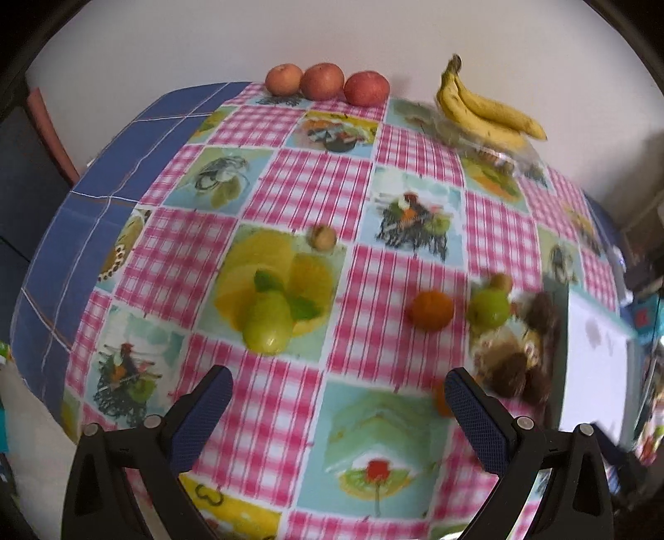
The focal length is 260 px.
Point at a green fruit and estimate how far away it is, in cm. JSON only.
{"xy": [268, 323], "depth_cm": 17.0}
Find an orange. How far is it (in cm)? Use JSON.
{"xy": [432, 308], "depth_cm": 19.3}
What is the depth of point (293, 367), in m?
0.192
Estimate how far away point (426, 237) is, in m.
0.249
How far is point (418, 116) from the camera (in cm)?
35.5
